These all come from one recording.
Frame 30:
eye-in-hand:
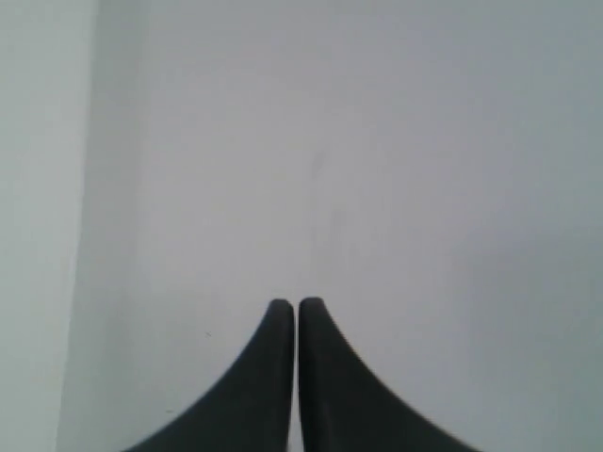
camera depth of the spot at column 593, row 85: 519 mm.
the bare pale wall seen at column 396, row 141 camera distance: 550 mm.
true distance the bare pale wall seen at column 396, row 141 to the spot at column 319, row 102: 108 mm.
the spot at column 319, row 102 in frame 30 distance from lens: 580 mm.
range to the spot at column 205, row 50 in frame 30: 626 mm.
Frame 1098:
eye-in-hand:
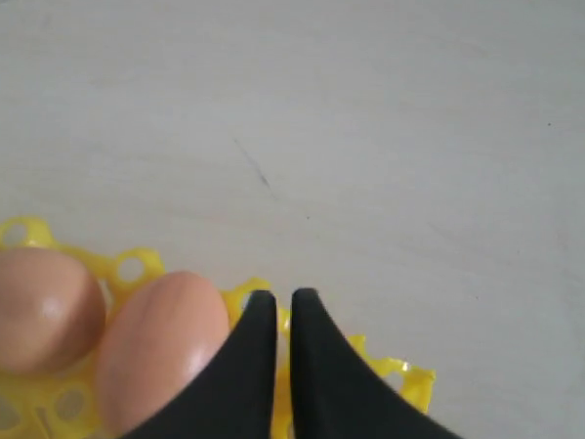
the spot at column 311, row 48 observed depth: 288 mm.
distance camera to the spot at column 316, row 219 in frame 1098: 248 mm.
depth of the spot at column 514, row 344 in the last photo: 233 mm.
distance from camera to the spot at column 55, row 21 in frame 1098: 280 mm.
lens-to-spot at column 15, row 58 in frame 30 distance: 582 mm.
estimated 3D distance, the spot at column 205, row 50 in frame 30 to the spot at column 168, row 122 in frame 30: 111 mm.
